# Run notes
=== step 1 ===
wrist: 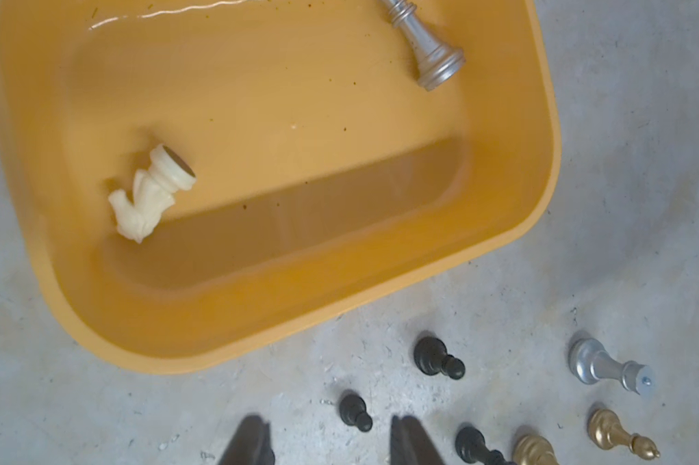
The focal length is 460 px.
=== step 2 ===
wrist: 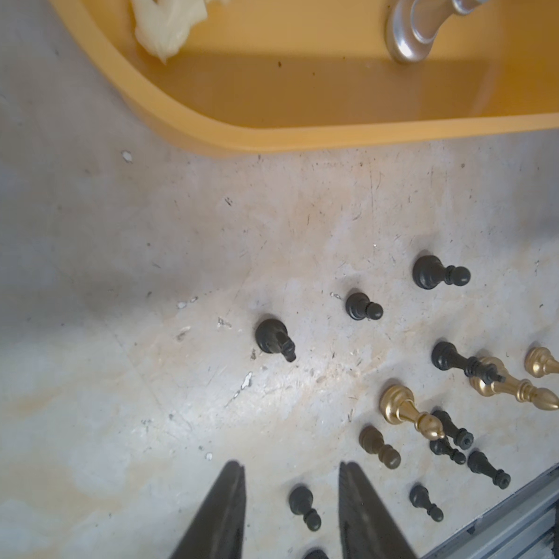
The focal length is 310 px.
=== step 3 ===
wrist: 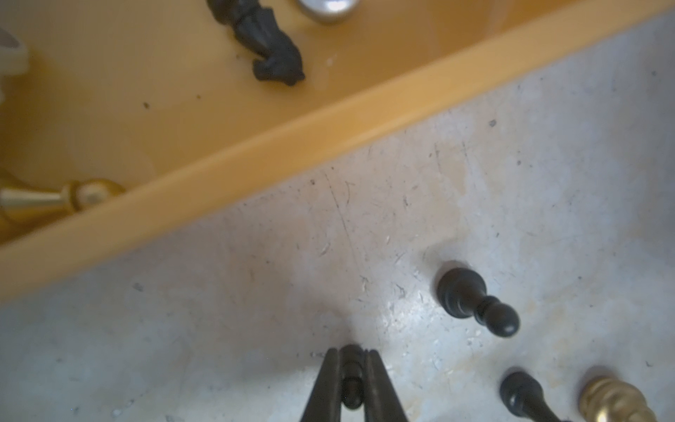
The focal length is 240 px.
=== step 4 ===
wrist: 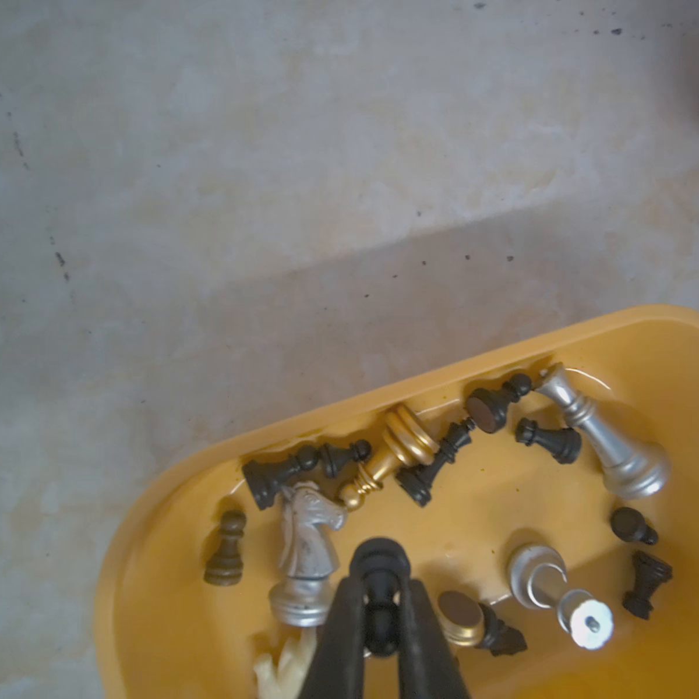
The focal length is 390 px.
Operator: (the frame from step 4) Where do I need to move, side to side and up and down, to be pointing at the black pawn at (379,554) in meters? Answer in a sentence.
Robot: 0.003 meters to the right and 0.006 meters up should do it.
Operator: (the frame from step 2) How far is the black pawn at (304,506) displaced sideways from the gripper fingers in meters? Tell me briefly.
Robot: 0.014 meters to the right, more or less.
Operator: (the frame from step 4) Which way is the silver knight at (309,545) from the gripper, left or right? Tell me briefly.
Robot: Should be left.
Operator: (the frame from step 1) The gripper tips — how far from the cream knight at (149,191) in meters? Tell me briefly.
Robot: 0.142 meters away.
